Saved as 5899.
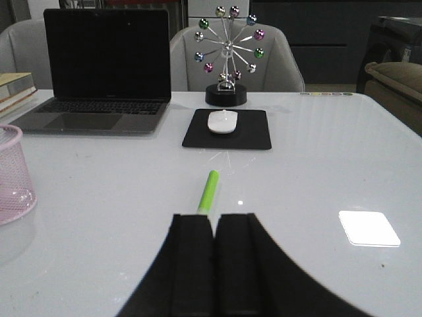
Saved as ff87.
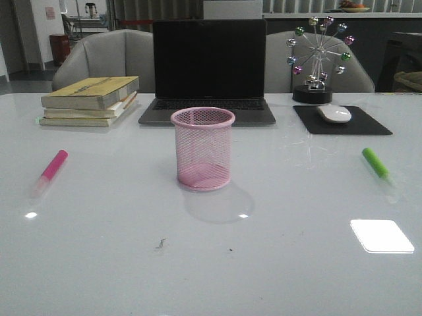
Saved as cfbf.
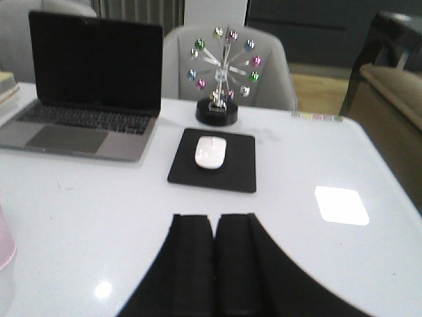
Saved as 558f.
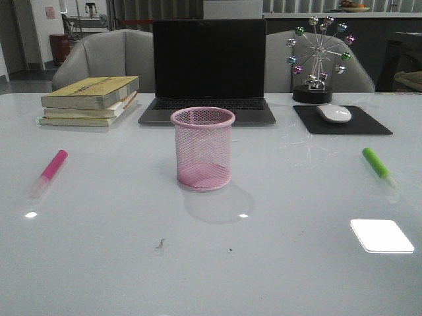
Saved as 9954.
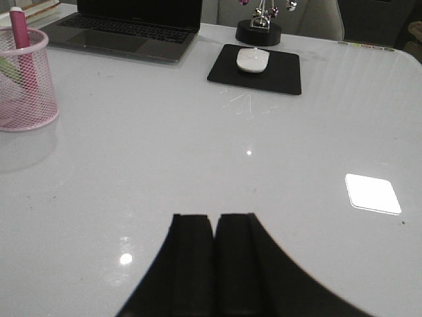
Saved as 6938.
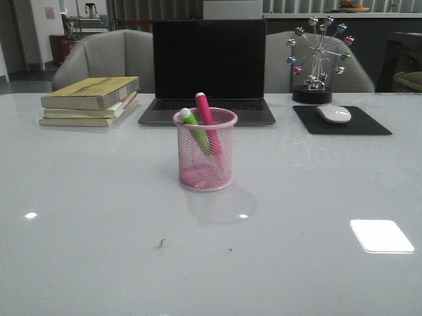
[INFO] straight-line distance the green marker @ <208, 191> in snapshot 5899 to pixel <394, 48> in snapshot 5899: 179 centimeters
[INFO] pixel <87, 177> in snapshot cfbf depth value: 58 centimeters
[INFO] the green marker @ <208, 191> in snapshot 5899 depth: 45 centimeters
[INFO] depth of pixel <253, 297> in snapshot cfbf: 8 centimeters
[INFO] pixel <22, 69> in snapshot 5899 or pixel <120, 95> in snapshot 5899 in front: pixel <120, 95> in snapshot 5899
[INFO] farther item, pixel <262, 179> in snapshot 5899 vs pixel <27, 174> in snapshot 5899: pixel <262, 179> in snapshot 5899
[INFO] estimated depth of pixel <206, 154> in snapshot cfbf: 63 centimeters
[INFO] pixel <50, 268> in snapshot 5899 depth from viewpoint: 34 centimeters
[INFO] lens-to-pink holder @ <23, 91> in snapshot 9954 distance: 38 centimeters
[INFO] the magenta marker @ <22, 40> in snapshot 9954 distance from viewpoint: 39 centimeters
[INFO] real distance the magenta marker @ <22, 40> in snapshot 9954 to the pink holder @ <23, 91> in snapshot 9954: 7 centimeters
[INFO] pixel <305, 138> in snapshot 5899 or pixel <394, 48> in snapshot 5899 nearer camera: pixel <305, 138> in snapshot 5899
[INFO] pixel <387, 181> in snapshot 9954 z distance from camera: 38 centimeters
